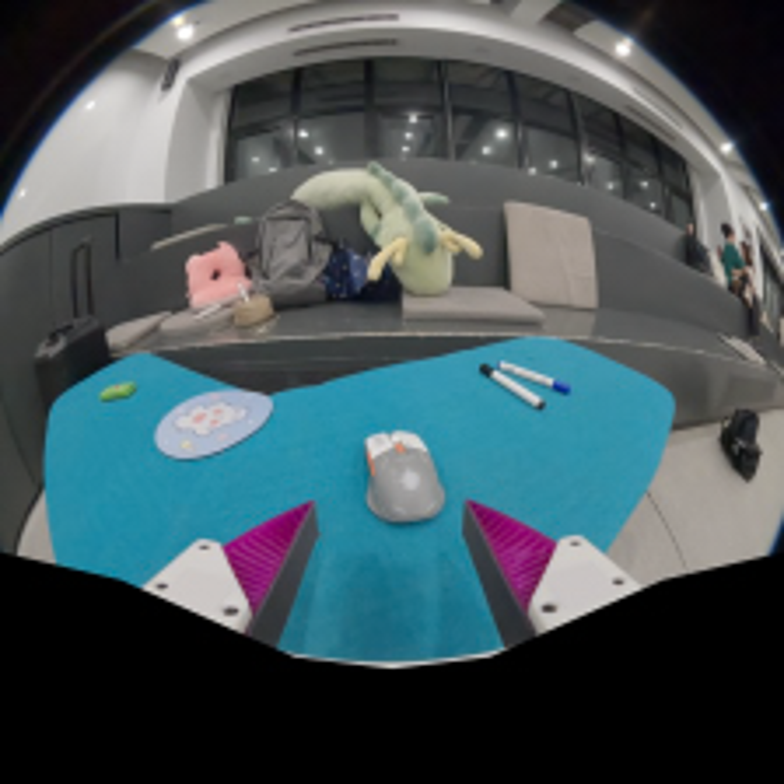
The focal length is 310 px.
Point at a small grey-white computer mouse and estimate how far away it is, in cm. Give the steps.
Location: (404, 484)
Edge pixels: (371, 478), (434, 474)
Size in the image = sqrt((434 - 371)^2 + (478 - 474)^2) = 63 px
Physical size ≈ 5.7 cm
Depth = focal length * physical size / size in the image = 310 * 5.7 / 63 = 28.0 cm
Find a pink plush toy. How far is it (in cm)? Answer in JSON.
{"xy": [215, 274], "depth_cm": 115.6}
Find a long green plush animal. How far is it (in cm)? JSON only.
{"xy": [421, 250], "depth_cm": 90.9}
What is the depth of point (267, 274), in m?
1.068
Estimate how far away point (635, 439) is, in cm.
34.3
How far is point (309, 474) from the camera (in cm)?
31.0
